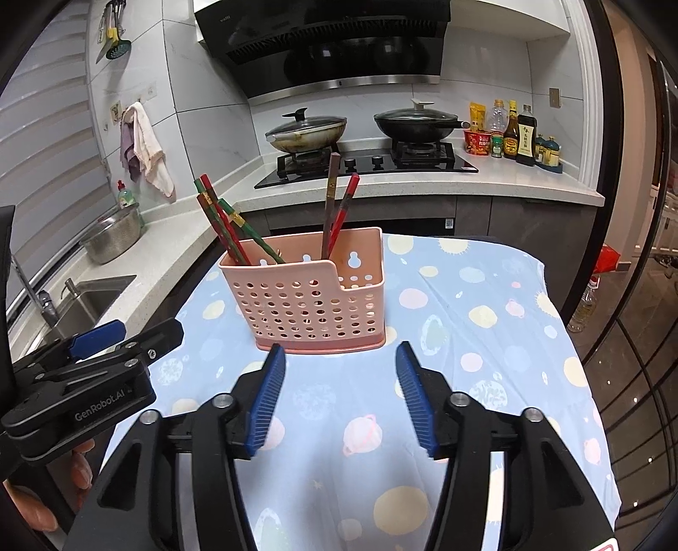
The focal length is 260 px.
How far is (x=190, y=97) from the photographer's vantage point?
613 mm

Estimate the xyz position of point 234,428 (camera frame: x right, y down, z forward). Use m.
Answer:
(-0.032, 0.043, 0.065)

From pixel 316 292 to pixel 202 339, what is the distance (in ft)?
0.78

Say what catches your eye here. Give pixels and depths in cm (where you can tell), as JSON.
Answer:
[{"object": "black range hood", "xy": [331, 38]}, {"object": "black gas hob", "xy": [373, 163], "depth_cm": 79.4}]

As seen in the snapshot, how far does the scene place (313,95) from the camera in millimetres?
996

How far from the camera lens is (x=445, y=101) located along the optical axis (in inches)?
36.89

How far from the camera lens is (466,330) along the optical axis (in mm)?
336

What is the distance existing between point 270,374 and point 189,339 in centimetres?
37.5

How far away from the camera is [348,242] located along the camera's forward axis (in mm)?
309

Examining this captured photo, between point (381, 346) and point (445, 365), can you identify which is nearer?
point (445, 365)

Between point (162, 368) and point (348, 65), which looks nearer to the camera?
point (162, 368)

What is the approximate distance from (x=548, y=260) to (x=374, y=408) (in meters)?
0.93

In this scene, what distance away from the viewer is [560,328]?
0.30m

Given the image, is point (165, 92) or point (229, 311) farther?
point (165, 92)

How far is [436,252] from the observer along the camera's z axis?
0.48 m

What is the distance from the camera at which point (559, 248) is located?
0.72 metres

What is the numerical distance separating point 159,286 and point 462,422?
1.836 ft

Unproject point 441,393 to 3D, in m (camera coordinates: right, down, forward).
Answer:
(0.035, 0.037, 0.080)
